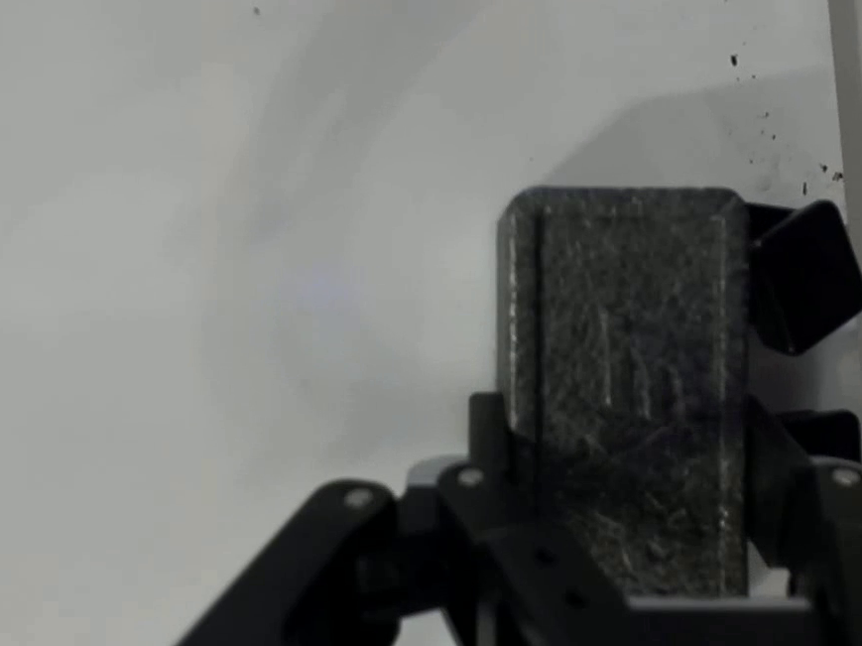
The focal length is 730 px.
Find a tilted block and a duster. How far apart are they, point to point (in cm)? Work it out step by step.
Tilted block: pixel (807, 280), depth ≈ 18.9 cm
Duster: pixel (630, 324), depth ≈ 15.2 cm
Difference across the image ≈ 5.5 cm
Depth difference = 18.9 − 15.2 = 3.7 cm
Straight-line distance = √(difference across the image² + depth difference²) = √(5.5² + 3.7²) = 6.6 cm
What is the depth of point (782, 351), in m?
0.19
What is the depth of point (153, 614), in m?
0.15
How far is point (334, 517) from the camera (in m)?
0.11
